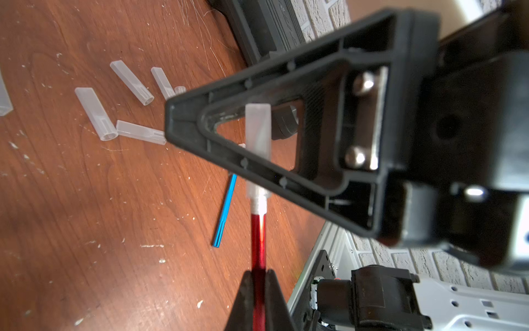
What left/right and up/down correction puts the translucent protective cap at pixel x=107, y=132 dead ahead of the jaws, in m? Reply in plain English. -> The gripper is lined up with the translucent protective cap at pixel x=107, y=132 once it moves 0.124m to the left and 0.046m up.
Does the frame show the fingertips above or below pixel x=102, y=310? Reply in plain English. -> In the frame, the fingertips are above pixel x=102, y=310.
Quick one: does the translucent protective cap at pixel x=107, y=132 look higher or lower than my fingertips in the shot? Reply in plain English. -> The translucent protective cap at pixel x=107, y=132 is higher in the shot.
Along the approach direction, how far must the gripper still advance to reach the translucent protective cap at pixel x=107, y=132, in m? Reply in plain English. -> Along the gripper's pointing direction, the translucent protective cap at pixel x=107, y=132 lies ahead of the fingertips by 0.085m.
